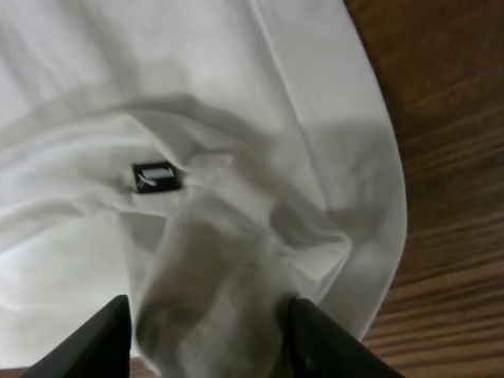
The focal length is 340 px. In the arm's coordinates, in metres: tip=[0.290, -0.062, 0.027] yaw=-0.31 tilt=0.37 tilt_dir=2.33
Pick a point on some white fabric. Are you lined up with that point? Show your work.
White fabric: at (48, 92)
Spot straight below the gripper: (216, 312)
Gap right in the picture ≈ -0.087 m
Gap up in the picture ≈ 0.060 m
Picture right, in the arm's axes = (cos(yaw), sin(yaw)) = (cos(-0.31), sin(-0.31)) = (0.952, -0.305)
Picture up, in the arm's axes = (-sin(yaw), cos(yaw)) = (0.305, 0.952)
Move = gap right × picture right + gap up × picture up = -0.087 × (0.952, -0.305) + 0.060 × (0.305, 0.952) = (-0.065, 0.084) m
Target = tip + move = (0.290, -0.062) + (-0.065, 0.084) = (0.225, 0.022) m
Length of the move = √((-0.065)² + 0.084²) = 0.106 m
Lined up (within 0.02 m)? 0.106 ≥ 0.02, so no
